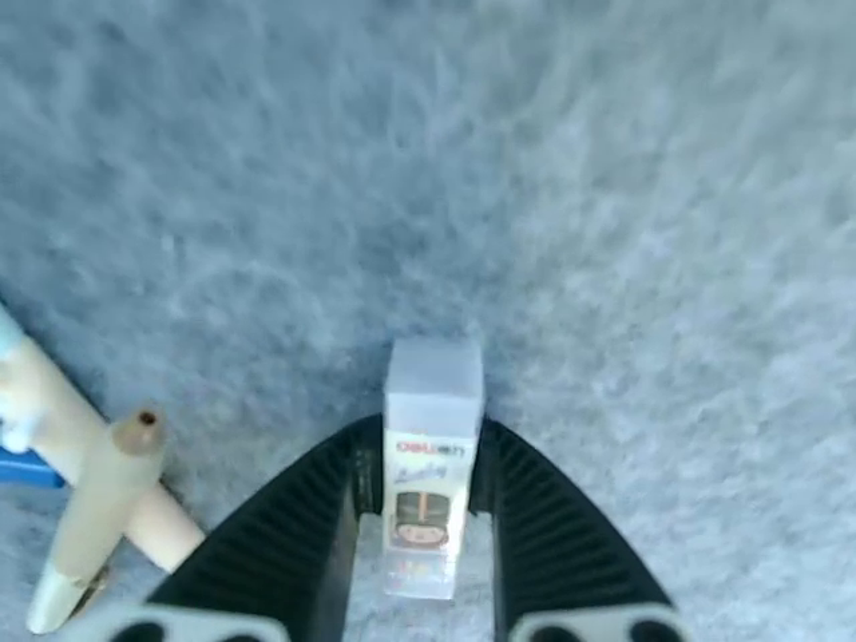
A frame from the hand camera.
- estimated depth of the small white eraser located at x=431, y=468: 10.8 cm
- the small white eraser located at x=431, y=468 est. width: 1.6 cm
